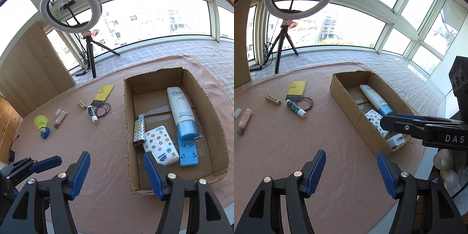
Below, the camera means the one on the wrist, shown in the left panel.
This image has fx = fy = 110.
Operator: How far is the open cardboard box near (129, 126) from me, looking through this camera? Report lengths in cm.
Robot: 20.9 cm
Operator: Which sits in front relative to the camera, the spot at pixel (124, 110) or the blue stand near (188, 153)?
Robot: the blue stand near (188, 153)
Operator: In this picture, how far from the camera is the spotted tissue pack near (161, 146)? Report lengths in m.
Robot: 0.181 m
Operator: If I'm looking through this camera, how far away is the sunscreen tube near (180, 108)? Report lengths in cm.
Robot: 20.6 cm
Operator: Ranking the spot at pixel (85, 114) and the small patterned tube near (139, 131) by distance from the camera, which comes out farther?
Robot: the spot at pixel (85, 114)
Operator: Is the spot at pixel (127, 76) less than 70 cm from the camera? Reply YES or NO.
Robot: YES
